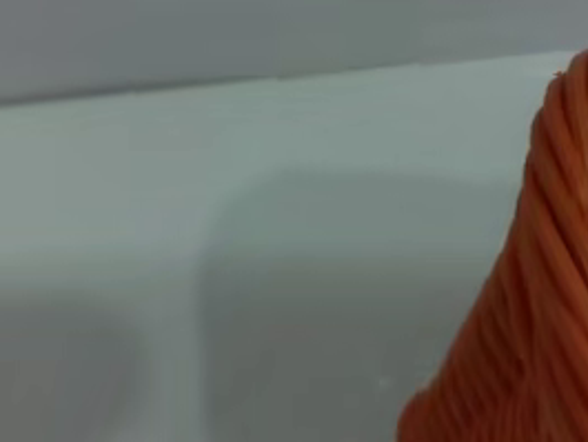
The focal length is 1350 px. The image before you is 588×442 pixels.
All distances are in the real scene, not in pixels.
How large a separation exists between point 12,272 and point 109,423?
1.74 inches

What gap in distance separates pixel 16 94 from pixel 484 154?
0.417ft

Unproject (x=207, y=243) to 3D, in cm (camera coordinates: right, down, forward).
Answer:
(-2.2, 0.6, 33.7)

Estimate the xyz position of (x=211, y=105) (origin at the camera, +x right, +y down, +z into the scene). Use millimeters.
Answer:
(-22, -31, 358)

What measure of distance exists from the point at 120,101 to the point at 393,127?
2.94 inches

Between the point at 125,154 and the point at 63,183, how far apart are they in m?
0.019

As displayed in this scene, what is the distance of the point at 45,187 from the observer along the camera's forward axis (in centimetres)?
33.4

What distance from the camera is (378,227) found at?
0.351 m

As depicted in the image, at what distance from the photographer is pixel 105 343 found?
1.040 ft

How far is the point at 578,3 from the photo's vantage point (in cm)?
37.4

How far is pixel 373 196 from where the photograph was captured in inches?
14.00

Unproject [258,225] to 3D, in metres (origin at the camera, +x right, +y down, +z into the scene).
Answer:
(-0.009, 0.001, 0.343)

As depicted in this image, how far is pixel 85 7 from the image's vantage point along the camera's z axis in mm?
314

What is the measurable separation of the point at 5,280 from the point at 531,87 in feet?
0.528

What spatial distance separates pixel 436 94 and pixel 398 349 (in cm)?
8.1

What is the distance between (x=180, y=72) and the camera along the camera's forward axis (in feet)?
1.151

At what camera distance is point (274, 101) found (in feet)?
1.193

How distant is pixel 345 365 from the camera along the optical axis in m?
0.329
